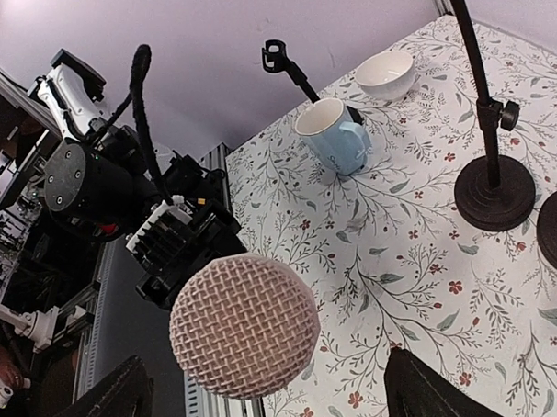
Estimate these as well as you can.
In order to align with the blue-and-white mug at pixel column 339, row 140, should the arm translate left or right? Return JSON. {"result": "right"}
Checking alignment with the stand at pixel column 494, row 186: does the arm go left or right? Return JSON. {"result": "right"}
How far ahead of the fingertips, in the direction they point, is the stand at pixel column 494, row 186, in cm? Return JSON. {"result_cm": 22.9}
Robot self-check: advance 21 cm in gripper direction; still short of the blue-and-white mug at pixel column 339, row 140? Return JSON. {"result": true}
